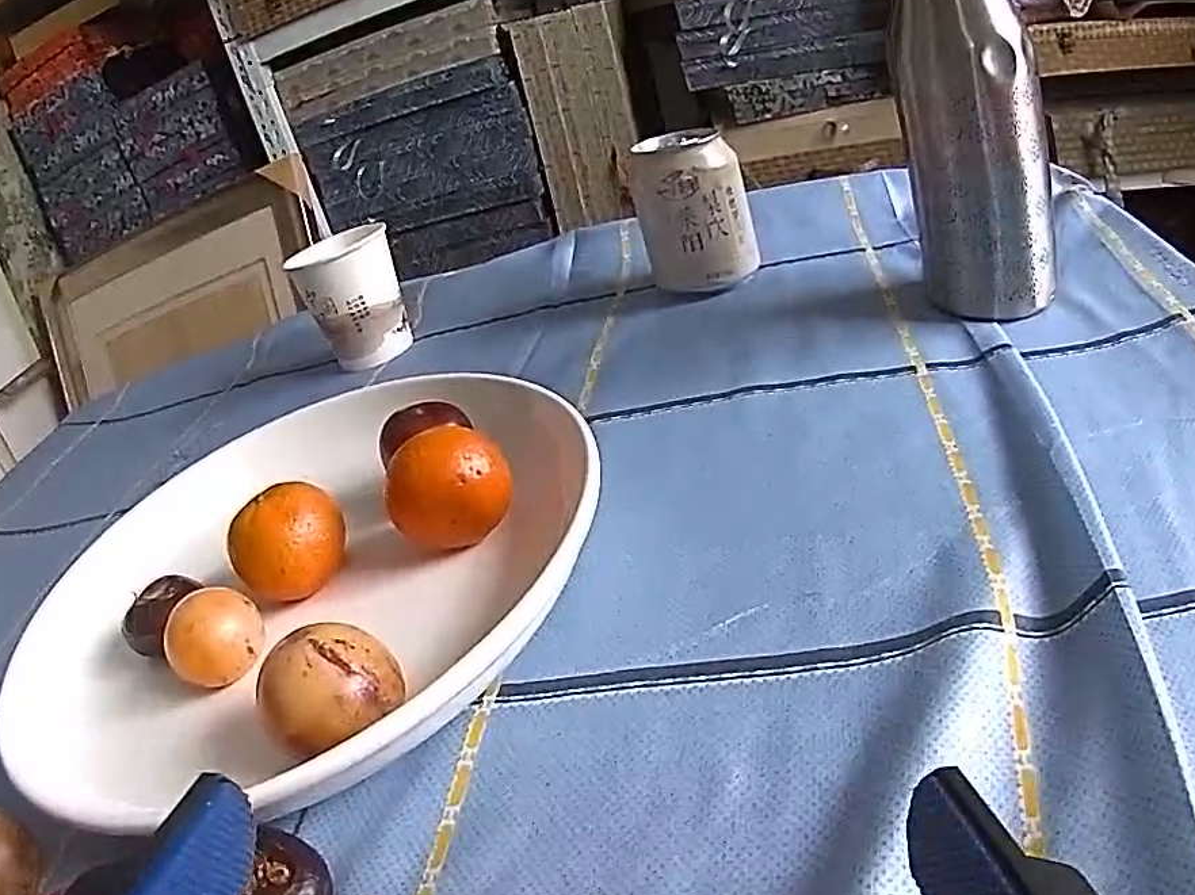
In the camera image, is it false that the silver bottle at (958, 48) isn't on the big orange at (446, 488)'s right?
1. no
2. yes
2

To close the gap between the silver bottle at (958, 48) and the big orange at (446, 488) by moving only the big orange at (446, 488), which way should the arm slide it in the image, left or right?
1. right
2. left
1

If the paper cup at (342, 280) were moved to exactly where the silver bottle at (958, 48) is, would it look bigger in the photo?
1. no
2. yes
2

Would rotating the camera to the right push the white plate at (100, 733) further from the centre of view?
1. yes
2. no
1

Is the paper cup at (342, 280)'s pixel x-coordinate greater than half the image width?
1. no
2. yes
1

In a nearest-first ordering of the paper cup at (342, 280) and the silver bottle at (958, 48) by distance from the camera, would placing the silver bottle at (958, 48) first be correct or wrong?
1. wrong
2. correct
2

